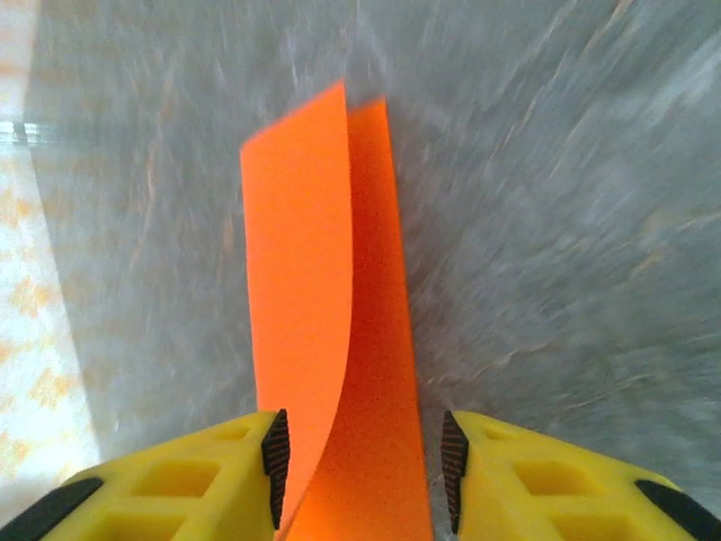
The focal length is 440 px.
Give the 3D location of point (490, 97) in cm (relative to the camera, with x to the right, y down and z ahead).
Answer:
(3.3, -4.4, 11.4)

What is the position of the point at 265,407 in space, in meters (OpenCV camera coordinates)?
(-0.048, 0.067, 0.209)

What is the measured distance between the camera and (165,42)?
0.826 feet

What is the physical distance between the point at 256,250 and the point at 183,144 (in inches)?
4.06

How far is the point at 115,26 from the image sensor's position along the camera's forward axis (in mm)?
306

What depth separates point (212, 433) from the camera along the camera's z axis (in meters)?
0.079

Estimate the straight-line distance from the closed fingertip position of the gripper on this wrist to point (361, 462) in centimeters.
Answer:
8.3

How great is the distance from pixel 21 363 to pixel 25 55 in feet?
1.382

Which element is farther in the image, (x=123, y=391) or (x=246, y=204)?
(x=123, y=391)

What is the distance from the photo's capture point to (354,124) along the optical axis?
0.493ft

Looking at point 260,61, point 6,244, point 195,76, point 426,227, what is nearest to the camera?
point 426,227

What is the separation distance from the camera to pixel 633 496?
0.060 m

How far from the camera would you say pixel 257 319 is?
205 millimetres

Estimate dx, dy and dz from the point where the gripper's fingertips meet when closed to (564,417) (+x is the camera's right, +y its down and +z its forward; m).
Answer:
(0.051, 0.004, 0.020)

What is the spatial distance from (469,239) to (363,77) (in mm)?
66

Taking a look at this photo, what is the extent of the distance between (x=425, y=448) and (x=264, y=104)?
0.152 meters

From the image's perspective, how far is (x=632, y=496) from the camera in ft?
0.198

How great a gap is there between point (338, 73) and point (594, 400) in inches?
5.05

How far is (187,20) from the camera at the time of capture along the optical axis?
22.9 cm

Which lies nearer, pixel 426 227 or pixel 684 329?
pixel 684 329

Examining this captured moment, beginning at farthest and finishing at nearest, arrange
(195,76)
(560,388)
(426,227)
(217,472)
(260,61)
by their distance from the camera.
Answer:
(195,76)
(260,61)
(426,227)
(560,388)
(217,472)

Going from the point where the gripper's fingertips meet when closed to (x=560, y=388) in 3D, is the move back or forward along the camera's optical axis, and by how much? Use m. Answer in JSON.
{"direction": "forward", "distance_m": 0.019}

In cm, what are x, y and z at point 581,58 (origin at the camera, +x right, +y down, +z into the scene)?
(4.8, -4.7, 9.7)

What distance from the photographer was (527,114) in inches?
4.25

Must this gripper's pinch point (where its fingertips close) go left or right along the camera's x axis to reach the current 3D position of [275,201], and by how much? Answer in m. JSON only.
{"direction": "left", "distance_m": 0.037}

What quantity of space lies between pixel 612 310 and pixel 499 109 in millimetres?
57
